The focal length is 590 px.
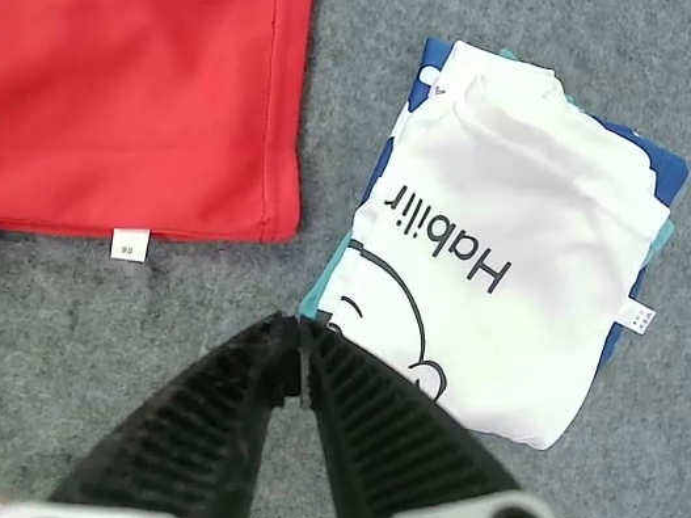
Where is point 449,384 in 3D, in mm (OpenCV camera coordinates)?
(51, 62, 295)

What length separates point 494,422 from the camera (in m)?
0.31

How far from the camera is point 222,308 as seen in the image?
298 mm

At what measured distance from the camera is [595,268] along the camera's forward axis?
29.4cm

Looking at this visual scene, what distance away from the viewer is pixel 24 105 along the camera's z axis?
0.830ft

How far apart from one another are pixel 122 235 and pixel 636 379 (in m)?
0.33

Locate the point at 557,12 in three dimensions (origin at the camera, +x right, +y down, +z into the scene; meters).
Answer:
(0.124, -0.144, 0.351)

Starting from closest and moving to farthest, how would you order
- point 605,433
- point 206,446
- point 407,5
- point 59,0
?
point 206,446 < point 59,0 < point 407,5 < point 605,433

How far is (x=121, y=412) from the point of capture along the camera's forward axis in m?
0.29

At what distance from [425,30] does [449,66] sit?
64 mm

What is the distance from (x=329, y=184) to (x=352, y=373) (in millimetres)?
204

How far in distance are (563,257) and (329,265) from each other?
0.12 metres

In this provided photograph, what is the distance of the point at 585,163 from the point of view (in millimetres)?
268

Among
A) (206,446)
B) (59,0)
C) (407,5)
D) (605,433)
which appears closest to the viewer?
(206,446)

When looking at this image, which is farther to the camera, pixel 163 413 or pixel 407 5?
pixel 407 5

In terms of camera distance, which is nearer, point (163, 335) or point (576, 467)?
point (163, 335)

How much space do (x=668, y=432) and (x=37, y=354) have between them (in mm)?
392

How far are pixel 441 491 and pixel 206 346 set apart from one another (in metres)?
0.23

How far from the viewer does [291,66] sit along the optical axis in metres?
0.29

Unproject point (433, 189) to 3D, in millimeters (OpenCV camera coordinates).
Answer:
(41, -32, 278)

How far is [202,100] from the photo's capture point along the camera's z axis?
10.80 inches

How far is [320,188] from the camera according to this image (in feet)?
1.02

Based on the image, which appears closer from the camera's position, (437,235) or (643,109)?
(437,235)
